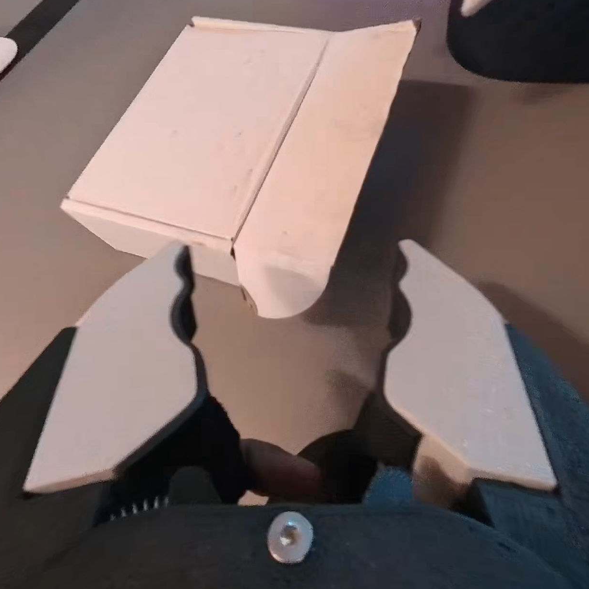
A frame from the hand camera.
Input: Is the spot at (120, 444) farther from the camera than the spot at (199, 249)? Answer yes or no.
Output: no
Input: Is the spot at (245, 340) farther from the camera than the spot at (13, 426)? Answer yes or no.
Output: yes
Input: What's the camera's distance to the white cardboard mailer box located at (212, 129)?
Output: approx. 20.5 centimetres
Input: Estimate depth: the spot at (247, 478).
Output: approx. 18.6 centimetres
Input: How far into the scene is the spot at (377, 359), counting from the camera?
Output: approx. 20.1 centimetres
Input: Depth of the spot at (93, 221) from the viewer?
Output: approx. 20.4 centimetres
